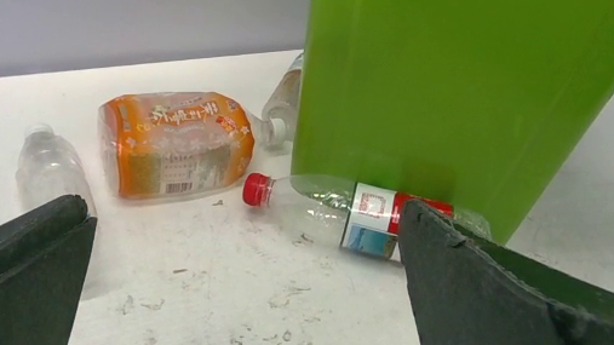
Q1. If you slide a sheet of paper up over the printed photo from its bottom edge, which of the red-capped bottle seen at (343, 208) or the orange bottle seen at (173, 142) gets hidden first? Answer in JSON.
A1. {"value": "the red-capped bottle"}

Q2. Filling the blank in 'the orange bottle seen at (173, 142) is to the ___ of the red-capped bottle seen at (343, 208)', which word makes it true, left or right? Answer in JSON.
A2. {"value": "left"}

Q3. From the camera's own point of view, is the orange bottle seen at (173, 142) toward its left or right? Answer in JSON.
A3. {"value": "left"}

Q4. After turning the picture upside down, would the red-capped bottle seen at (343, 208) end up nearer the bottom edge than the orange bottle seen at (173, 142)? Answer in JSON.
A4. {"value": "no"}

Q5. As the wrist camera sees it, which direction, right or left, brings the gripper toward contact with the red-capped bottle seen at (343, 208)? Answer in JSON.
A5. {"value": "right"}

